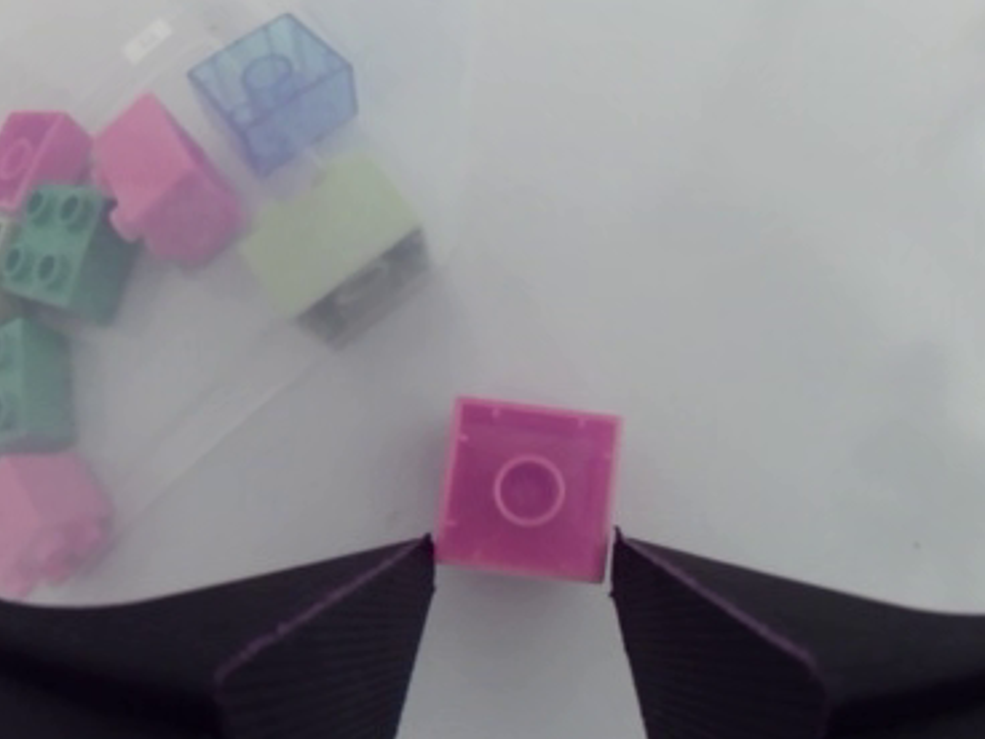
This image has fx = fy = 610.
From the camera's view, which of the two is not the rightmost: the magenta brick located at (539, 494) or the pink brick located at (167, 175)?
1) the magenta brick
2) the pink brick

2

To carry the pink brick located at (167, 175) over to the magenta brick located at (539, 494), should the arm head toward the right side of the frame?
1) yes
2) no

1

